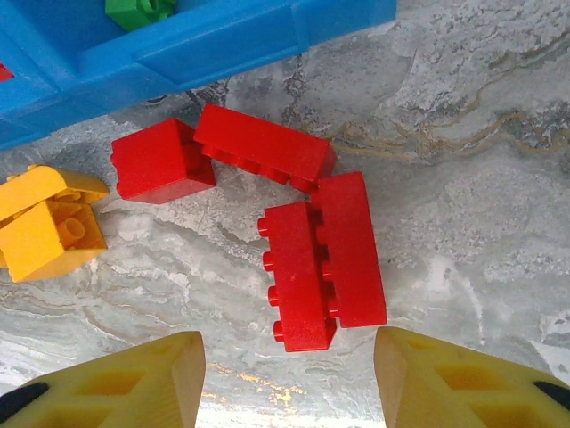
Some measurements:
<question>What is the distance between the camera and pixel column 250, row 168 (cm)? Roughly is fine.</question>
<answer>I'd estimate 17 centimetres.</answer>
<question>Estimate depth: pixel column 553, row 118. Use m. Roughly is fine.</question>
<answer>0.16 metres.</answer>
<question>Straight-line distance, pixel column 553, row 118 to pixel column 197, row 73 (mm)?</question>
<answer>approx 167 millimetres</answer>
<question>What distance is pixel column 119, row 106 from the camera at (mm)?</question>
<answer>The depth is 184 millimetres.</answer>
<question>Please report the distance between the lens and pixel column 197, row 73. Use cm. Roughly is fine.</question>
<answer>I'd estimate 17 centimetres.</answer>
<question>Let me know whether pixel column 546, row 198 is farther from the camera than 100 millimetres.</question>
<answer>Yes</answer>
